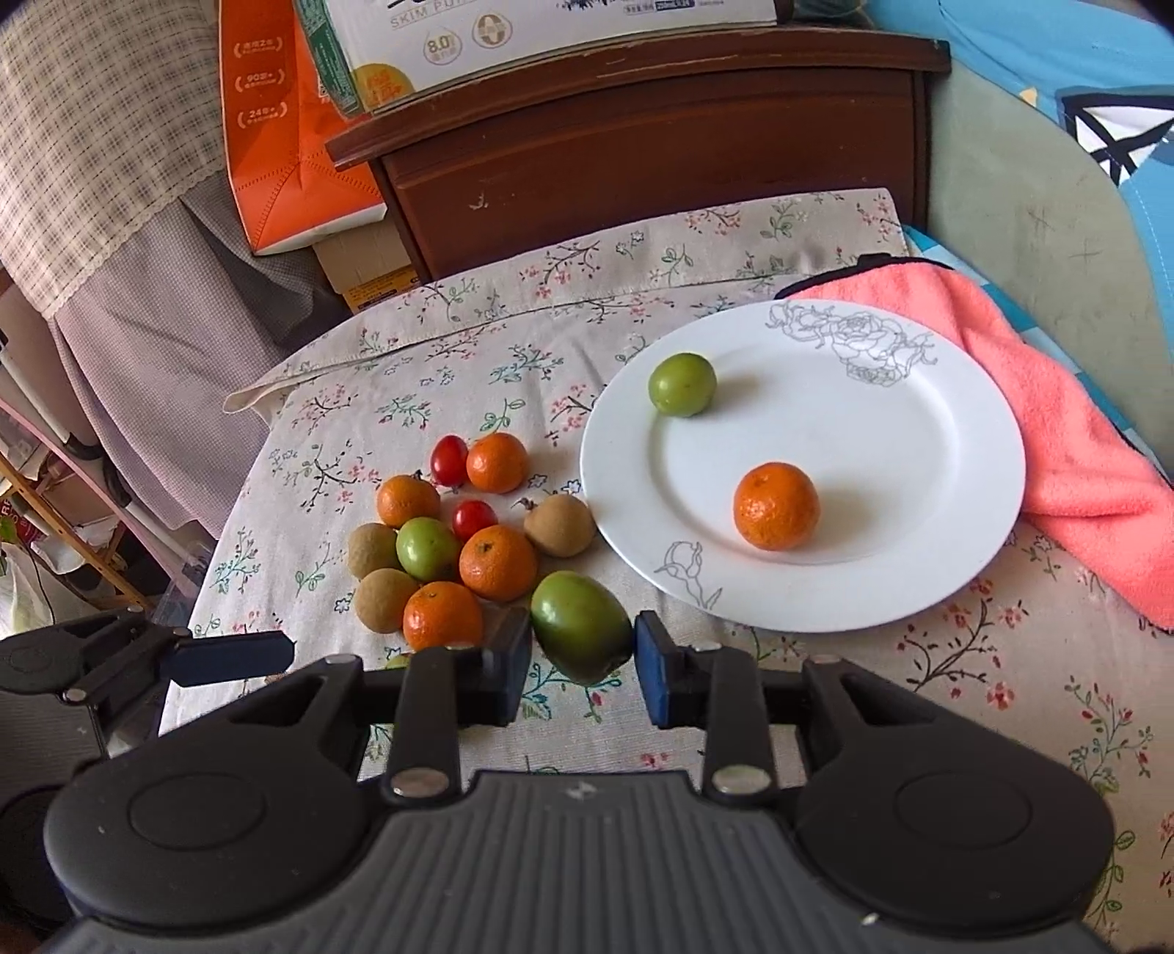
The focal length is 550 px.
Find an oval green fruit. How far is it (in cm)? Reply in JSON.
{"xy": [582, 626], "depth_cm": 12.9}
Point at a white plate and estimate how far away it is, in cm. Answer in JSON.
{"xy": [976, 529], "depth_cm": 16.4}
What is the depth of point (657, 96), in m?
0.310
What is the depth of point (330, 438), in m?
0.338
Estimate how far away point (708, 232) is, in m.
0.354
